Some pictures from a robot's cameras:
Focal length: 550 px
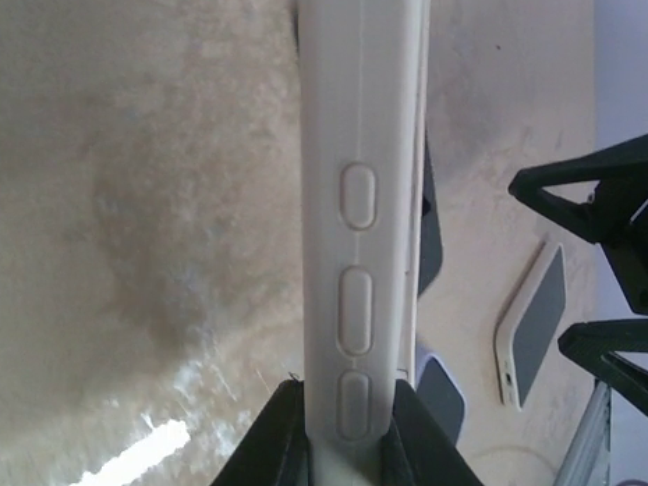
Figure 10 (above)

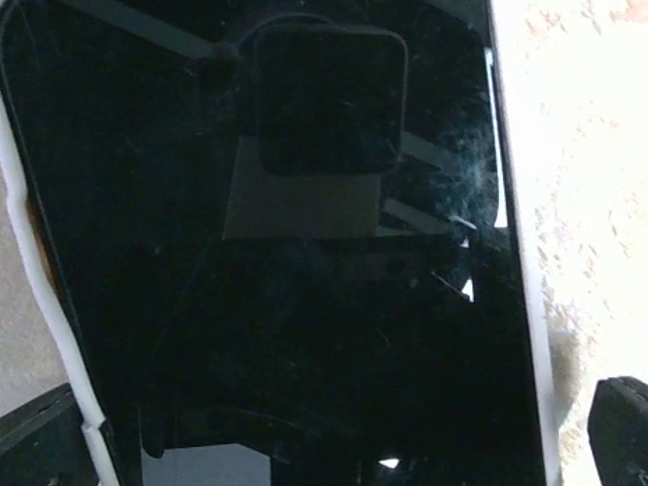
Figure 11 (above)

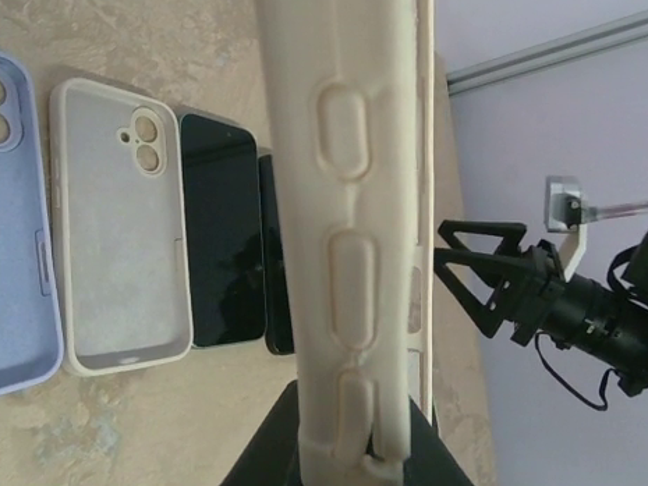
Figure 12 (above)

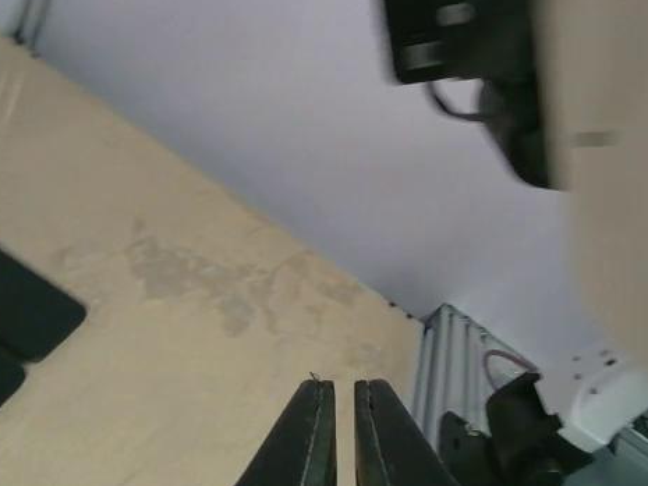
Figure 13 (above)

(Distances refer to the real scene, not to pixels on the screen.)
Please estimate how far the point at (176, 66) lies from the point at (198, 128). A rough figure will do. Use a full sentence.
The distance separating the point at (176, 66) and the point at (198, 128) is roughly 0.09 m.
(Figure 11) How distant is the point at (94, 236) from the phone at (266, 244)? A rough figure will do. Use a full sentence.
A straight line from the phone at (266, 244) to the point at (94, 236) would be 0.03 m long.
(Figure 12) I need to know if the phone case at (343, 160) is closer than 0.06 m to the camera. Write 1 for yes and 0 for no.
1
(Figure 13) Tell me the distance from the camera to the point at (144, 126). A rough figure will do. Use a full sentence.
The distance between the lens and the point at (144, 126) is 0.79 m.
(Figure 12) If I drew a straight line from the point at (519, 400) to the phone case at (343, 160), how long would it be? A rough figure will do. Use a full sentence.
The real-world distance between the point at (519, 400) and the phone case at (343, 160) is approximately 0.82 m.
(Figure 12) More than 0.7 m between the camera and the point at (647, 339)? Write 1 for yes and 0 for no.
0
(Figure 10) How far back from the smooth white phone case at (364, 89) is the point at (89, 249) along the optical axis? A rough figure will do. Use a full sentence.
The depth of the point at (89, 249) minus the depth of the smooth white phone case at (364, 89) comes out to 0.08 m.
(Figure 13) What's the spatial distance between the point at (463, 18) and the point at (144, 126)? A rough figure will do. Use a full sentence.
The point at (463, 18) and the point at (144, 126) are 0.70 m apart.
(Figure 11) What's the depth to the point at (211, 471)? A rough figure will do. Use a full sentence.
The z-distance from the camera to the point at (211, 471) is 0.10 m.
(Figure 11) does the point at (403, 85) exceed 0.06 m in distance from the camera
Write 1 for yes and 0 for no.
1
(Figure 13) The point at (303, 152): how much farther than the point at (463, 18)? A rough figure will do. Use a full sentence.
The point at (303, 152) sits deeper in the scene than the point at (463, 18), by 0.59 m.
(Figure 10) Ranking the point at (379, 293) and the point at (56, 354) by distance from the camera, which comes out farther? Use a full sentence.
Seen from the camera, of the point at (379, 293) and the point at (56, 354) the further one is the point at (56, 354).
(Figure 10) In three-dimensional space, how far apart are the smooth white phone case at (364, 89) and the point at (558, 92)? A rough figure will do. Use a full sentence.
The vector from the smooth white phone case at (364, 89) to the point at (558, 92) has a length of 0.49 m.
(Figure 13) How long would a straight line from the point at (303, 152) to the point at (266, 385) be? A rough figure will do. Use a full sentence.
In the real scene, the point at (303, 152) and the point at (266, 385) are separated by 0.35 m, point to point.
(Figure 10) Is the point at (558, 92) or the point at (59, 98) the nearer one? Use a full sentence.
Out of the point at (558, 92) and the point at (59, 98), closest to the camera is the point at (59, 98).
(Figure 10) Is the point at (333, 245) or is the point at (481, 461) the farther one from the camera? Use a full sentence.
Looking at the point at (333, 245) and the point at (481, 461), the one further back is the point at (481, 461).
